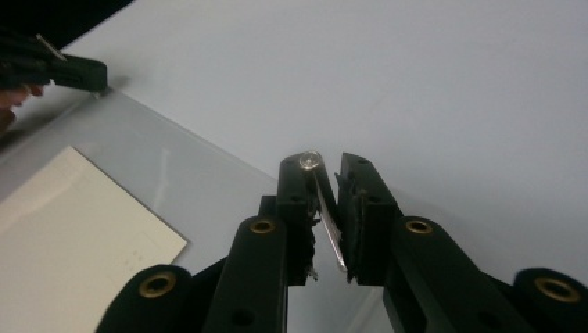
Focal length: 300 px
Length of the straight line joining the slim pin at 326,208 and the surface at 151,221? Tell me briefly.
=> I get 12.9 cm.
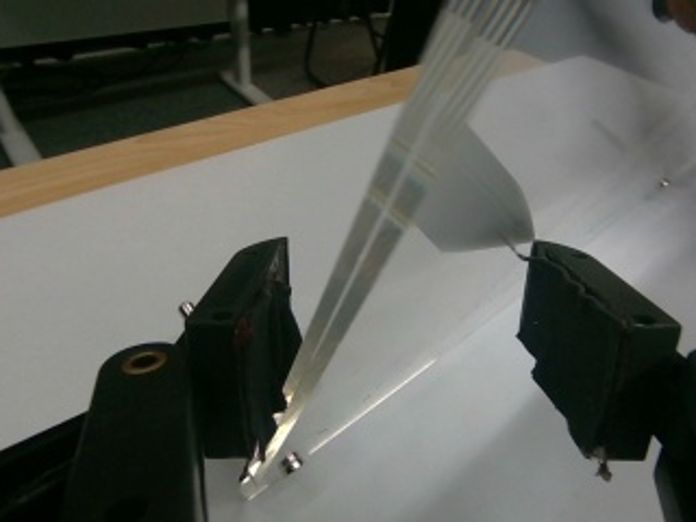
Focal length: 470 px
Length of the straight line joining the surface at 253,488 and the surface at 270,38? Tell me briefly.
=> I get 239.0 cm.
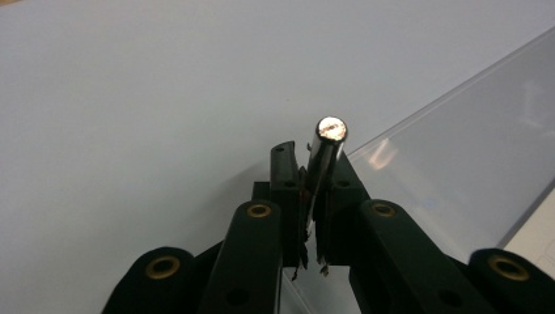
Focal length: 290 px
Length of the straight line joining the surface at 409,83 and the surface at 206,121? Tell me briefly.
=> I get 11.2 cm.
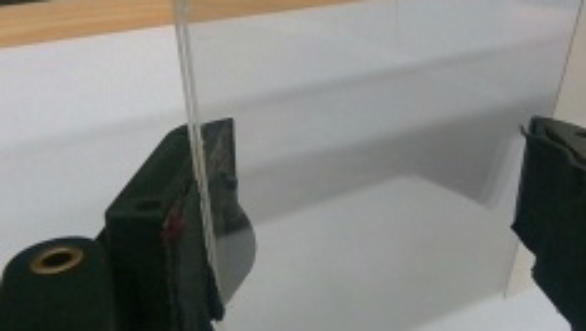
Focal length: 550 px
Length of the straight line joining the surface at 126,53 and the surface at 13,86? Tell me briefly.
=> I get 5.7 cm.
